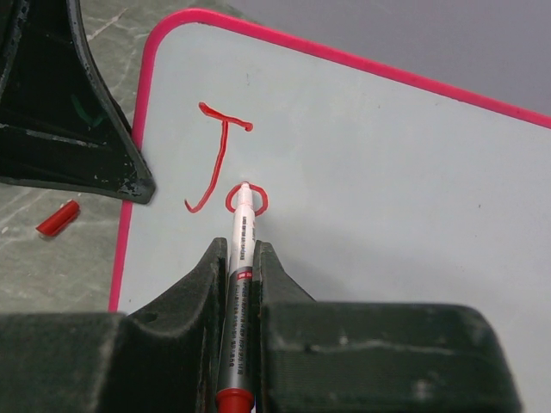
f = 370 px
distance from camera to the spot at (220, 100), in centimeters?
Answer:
18.6cm.
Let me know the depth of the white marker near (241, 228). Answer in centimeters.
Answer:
15.8cm.
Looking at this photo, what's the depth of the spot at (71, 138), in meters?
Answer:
0.163m.
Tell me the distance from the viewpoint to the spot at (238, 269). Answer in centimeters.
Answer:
13.2cm.
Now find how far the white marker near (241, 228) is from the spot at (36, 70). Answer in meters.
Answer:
0.102m.
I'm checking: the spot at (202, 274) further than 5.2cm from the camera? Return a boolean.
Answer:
True
